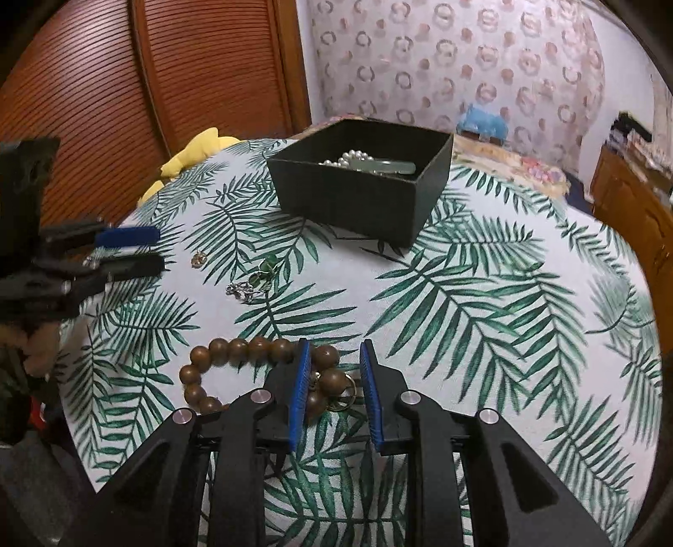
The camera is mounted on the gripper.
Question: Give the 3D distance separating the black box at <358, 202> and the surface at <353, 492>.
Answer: ~0.177 m

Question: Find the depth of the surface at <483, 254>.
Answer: ~0.175 m

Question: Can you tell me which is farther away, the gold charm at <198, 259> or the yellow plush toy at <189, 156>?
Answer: the yellow plush toy

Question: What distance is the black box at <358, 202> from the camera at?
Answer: ~0.177 m

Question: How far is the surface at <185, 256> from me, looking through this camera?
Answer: ~0.216 m

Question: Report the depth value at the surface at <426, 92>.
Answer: ~1.465 m

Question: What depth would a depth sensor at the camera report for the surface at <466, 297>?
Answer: ~0.154 m

